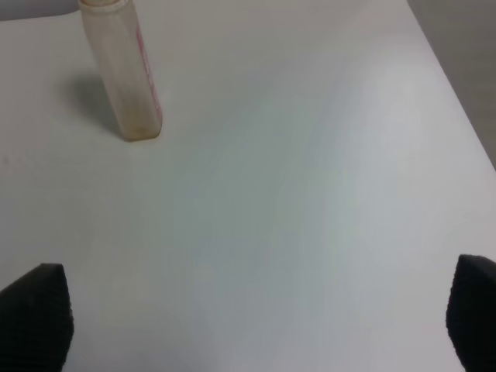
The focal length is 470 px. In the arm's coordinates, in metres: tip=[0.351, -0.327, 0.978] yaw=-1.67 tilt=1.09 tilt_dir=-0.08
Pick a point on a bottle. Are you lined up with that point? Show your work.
Bottle: pixel (111, 23)
Spot straight below the gripper: below the picture
Gap right in the picture ≈ -0.110 m
Gap up in the picture ≈ 0.274 m
Picture right, in the arm's axes = (cos(yaw), sin(yaw)) = (cos(-1.67), sin(-1.67)) = (-0.099, -0.995)
Picture up, in the arm's axes = (-sin(yaw), cos(yaw)) = (0.995, -0.099)
Move = gap right · picture right + gap up · picture up = -0.110 · (-0.099, -0.995) + 0.274 · (0.995, -0.099) = (0.284, 0.082) m
Target = tip + move = (0.351, -0.327) + (0.284, 0.082) = (0.635, -0.245) m
Distance to move = √(0.284² + 0.082²) = 0.296 m
Lined up (within 0.02 m)? 0.296 ≥ 0.02, so no
